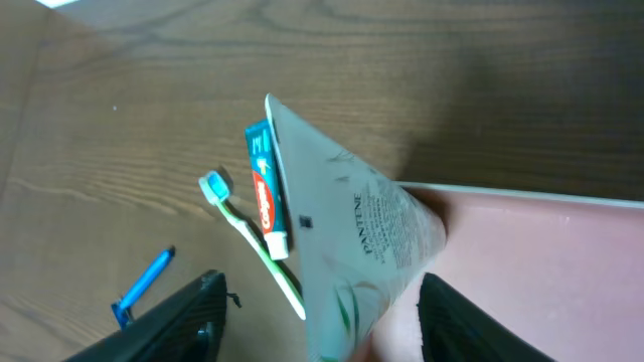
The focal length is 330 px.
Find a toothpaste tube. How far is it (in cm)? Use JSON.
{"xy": [258, 132], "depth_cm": 34.9}
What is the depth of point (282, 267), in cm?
31.8
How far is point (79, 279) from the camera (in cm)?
45.3
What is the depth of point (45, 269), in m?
0.493
